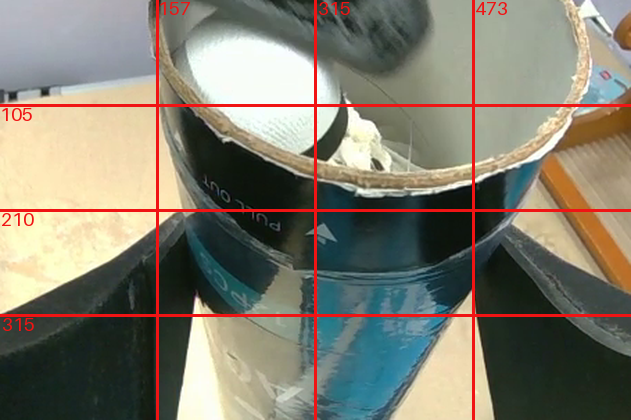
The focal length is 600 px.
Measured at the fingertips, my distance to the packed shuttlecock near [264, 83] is 6.5 cm.
